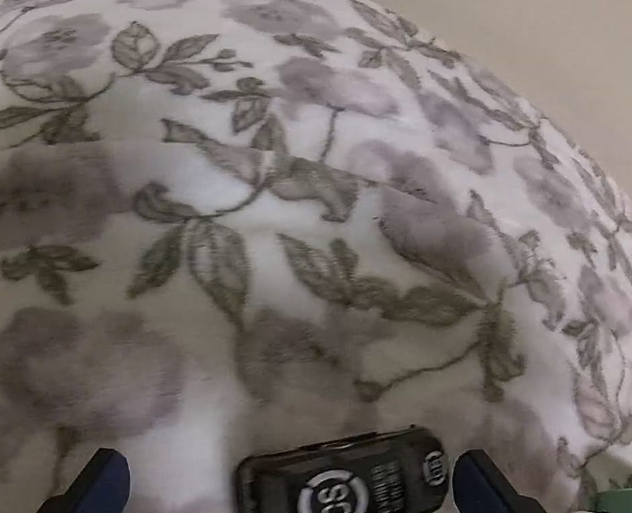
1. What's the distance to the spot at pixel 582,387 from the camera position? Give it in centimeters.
~17.9 cm
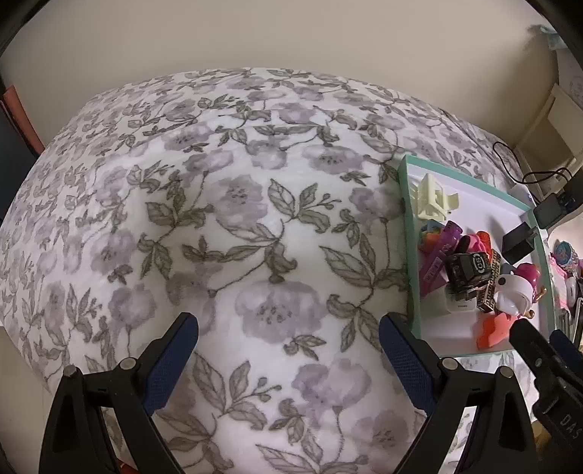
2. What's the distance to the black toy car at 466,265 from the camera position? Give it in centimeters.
~14.9 cm
